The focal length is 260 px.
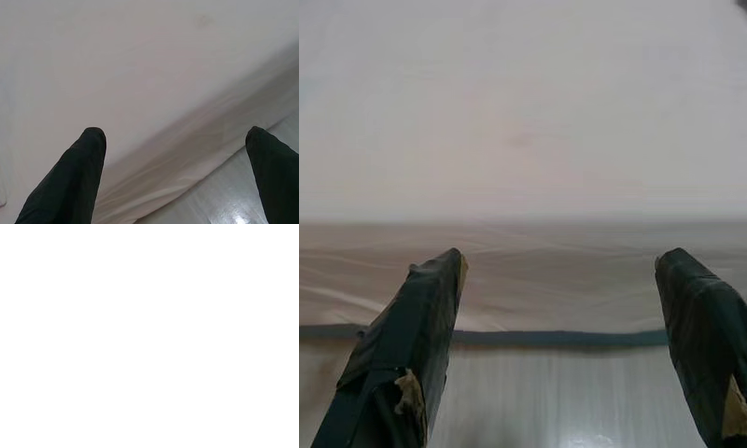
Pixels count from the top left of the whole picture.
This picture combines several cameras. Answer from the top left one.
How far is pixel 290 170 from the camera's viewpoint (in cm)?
7.5

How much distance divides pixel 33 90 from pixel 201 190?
1.635 feet

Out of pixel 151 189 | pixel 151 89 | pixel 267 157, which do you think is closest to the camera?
pixel 267 157

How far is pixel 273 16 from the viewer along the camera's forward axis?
368 millimetres

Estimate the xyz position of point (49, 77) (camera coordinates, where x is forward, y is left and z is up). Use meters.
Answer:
(0.377, 0.147, 0.051)

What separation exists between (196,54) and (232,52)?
1.95 inches

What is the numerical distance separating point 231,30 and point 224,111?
0.12m

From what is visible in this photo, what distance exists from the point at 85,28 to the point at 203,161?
0.29 m

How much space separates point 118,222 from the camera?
427mm

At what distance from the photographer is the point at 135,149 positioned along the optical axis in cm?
32.4

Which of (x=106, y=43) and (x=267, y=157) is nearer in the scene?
(x=267, y=157)

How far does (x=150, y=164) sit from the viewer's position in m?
0.35

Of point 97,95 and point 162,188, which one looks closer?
point 97,95

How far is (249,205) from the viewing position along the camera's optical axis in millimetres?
653

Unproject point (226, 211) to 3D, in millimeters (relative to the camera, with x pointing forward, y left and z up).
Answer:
(657, -196, -250)

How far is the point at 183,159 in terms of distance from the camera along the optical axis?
397 mm

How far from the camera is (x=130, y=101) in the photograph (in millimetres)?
341
